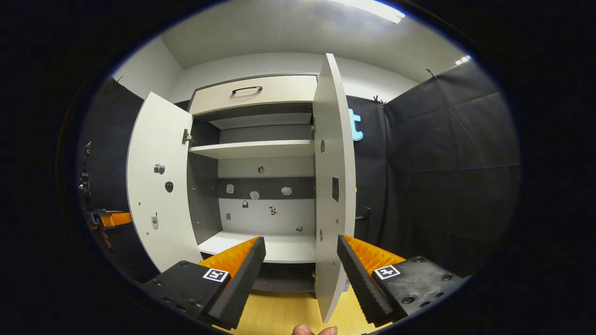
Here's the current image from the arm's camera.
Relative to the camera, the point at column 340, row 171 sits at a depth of 65 mm.
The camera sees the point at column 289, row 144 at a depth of 141 mm.
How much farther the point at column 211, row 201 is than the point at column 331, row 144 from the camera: 112 mm.
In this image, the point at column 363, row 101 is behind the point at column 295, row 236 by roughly 106 mm.
